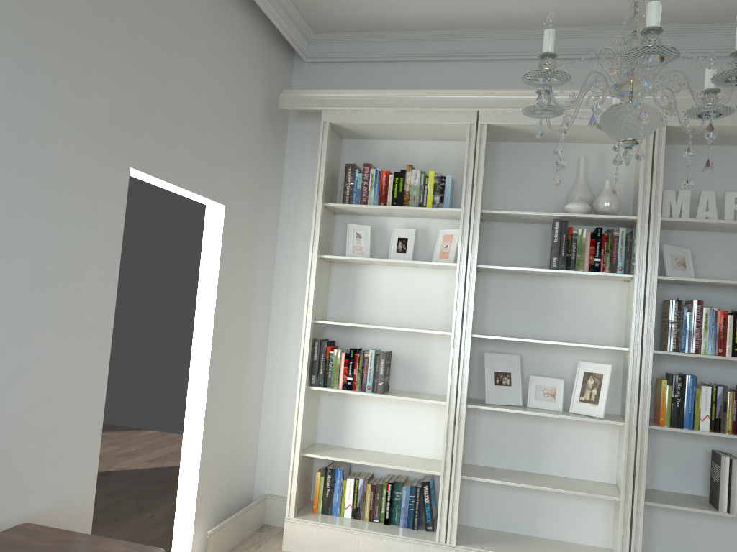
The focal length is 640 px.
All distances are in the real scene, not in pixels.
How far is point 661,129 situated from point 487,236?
1.16m

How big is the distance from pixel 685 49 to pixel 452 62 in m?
1.40

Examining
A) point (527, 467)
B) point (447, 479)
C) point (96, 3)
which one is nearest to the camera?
point (96, 3)

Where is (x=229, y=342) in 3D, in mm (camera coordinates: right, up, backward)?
(-825, -394, -3780)

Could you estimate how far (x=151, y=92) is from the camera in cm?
285

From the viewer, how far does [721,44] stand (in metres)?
3.80

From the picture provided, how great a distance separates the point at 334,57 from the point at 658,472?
132 inches

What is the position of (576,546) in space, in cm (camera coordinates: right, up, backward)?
(122, -159, -375)

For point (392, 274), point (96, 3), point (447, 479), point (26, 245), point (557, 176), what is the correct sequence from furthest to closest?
1. point (392, 274)
2. point (447, 479)
3. point (96, 3)
4. point (26, 245)
5. point (557, 176)

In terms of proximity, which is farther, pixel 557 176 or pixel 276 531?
pixel 276 531

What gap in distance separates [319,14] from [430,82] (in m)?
0.83

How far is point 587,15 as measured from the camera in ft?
12.5

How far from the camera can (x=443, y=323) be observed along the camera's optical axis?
13.4 feet

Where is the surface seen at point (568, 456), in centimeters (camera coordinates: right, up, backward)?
(121, -109, -386)

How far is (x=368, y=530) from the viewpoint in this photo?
3.73 m

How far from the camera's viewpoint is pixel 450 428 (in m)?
3.67

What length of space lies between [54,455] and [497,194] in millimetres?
2874

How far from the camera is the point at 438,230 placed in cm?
415

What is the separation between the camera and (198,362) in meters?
3.58

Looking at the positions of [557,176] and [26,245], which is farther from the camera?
[26,245]

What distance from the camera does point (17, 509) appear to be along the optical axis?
7.37ft

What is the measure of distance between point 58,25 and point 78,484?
1.76 m

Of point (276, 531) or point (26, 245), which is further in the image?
point (276, 531)
